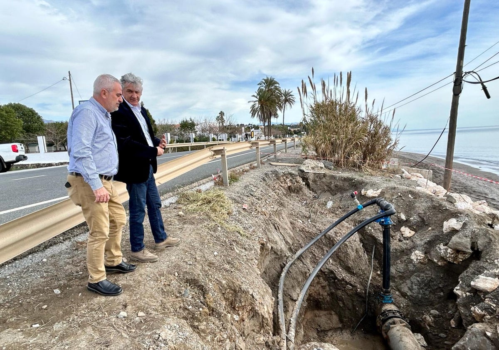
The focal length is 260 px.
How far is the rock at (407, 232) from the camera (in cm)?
464.1
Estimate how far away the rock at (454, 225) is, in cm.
410.5
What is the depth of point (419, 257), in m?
4.195
